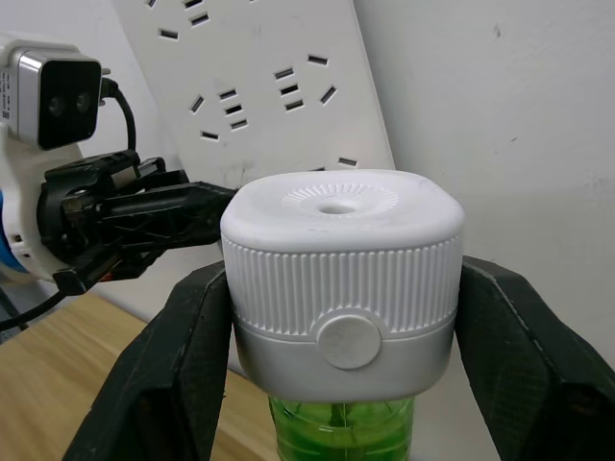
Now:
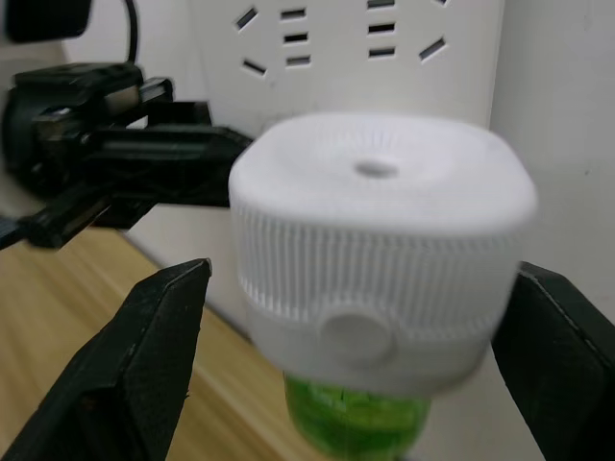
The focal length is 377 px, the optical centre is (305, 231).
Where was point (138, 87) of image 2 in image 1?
[136, 167]
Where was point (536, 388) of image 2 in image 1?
on the gripper
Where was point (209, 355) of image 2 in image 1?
hidden
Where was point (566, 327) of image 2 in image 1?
on the gripper
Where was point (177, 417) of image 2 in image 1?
on the gripper
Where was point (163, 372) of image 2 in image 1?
on the gripper
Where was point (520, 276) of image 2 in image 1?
on the gripper
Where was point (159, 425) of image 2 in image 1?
on the gripper
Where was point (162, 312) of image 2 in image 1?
on the gripper
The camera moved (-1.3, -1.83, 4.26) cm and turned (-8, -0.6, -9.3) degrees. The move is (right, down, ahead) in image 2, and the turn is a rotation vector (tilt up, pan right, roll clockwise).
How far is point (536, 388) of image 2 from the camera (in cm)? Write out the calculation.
In image 1: it moves with the camera, so can't triangulate
Depth by eye ≈ 7.1 cm
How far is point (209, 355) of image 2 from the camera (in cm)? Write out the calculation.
In image 1: hidden, so can't triangulate
Depth by eye ≈ 34.3 cm
